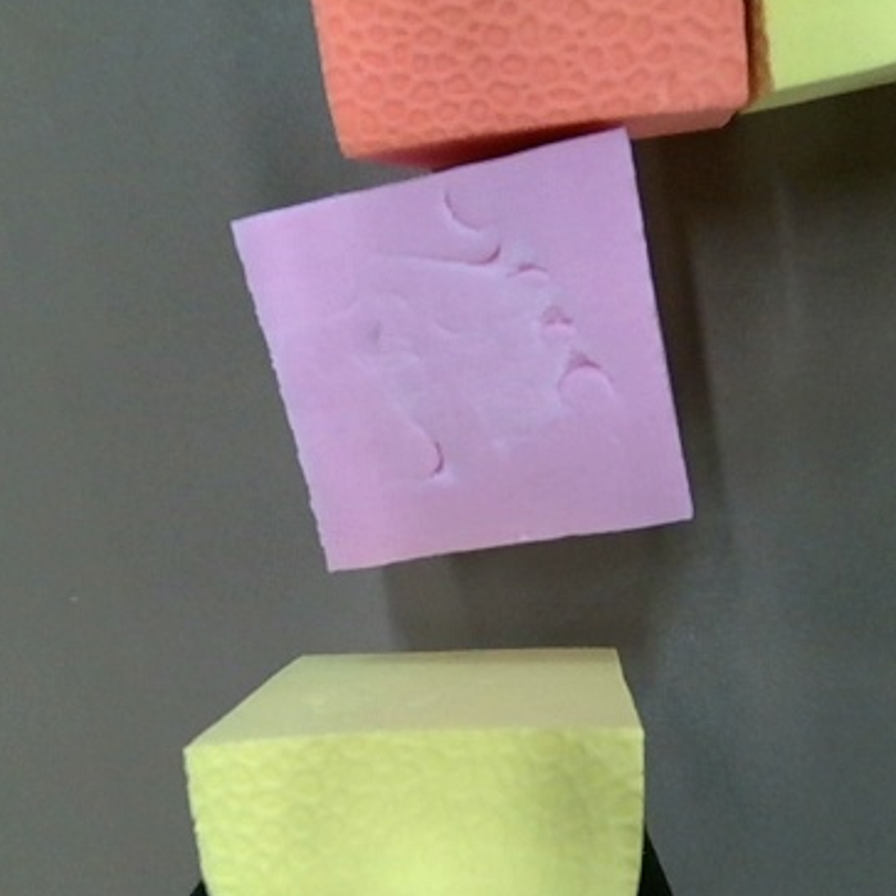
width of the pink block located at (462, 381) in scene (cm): 6.1
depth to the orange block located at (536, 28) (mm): 132
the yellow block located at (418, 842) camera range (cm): 12.2
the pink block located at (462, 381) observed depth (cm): 15.2
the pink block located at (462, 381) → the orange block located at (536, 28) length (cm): 5.2
